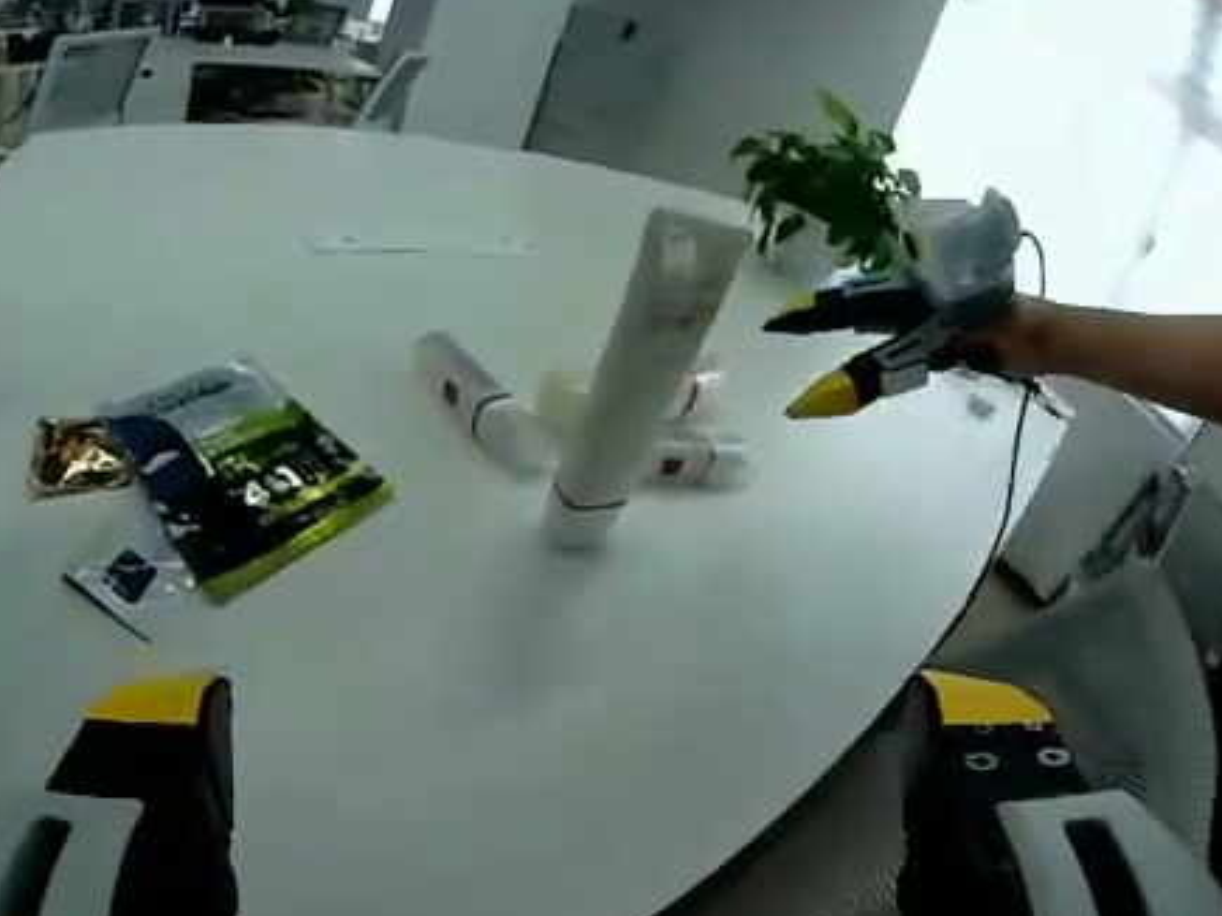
Q1. Reading the scene left to right like a line of text, which comes first, the potted plant or the green packet near <245, 479>?
A1. the green packet

Q2. A caption banner slides in from one edge of the photo. From which edge, bottom or top, must it come to cover the tall white tube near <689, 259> before the green packet near <245, 479>?
A2. top

Q3. If this image were rotated 180 degrees, on which side of the green packet near <245, 479> would the potted plant be, left or right?
A3. left

Q4. If the only one of the potted plant and the tall white tube left unmoved is the one nearest the lens, is the tall white tube left unmoved?
A4. yes

Q5. Which side of the photo, bottom or top, should a crop start from so that the potted plant disappears before the green packet near <245, 479>?
A5. top

